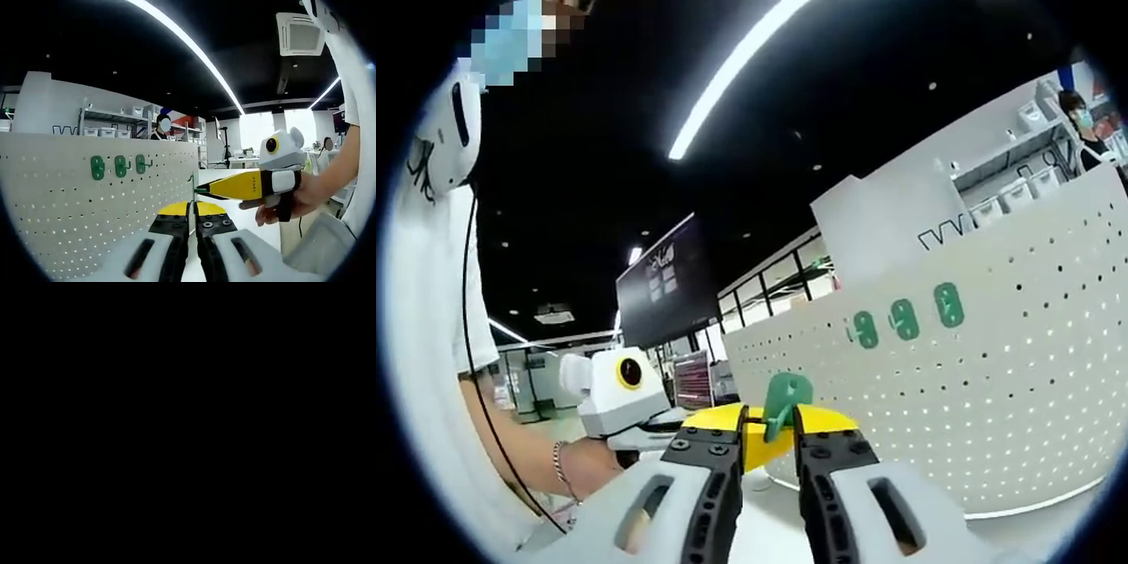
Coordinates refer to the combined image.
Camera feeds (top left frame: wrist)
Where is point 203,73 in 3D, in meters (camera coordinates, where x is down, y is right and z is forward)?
(-1.693, 0.341, 2.665)

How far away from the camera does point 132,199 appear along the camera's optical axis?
231 millimetres

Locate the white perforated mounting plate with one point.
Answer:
(71, 212)

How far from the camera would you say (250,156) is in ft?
11.82

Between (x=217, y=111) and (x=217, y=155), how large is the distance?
75.21 inches

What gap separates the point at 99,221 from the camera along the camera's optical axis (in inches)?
6.14

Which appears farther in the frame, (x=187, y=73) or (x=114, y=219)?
(x=187, y=73)

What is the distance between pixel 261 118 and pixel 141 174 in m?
5.97

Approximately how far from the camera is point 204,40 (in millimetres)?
1599

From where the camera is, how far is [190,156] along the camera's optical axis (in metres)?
0.44

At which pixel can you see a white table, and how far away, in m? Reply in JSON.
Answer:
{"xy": [252, 222], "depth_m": 0.427}

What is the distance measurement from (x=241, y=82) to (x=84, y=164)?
3871mm

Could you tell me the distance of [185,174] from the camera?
1.358 feet

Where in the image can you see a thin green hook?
(192,187)

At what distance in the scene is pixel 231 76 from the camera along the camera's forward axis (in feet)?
9.24

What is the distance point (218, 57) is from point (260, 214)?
8.988 ft

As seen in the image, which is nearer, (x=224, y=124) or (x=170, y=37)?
(x=170, y=37)

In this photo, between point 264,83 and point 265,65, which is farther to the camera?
point 264,83

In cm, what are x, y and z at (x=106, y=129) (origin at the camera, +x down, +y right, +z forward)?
(-25.6, -144.3, 181.1)

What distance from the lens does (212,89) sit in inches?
137.72
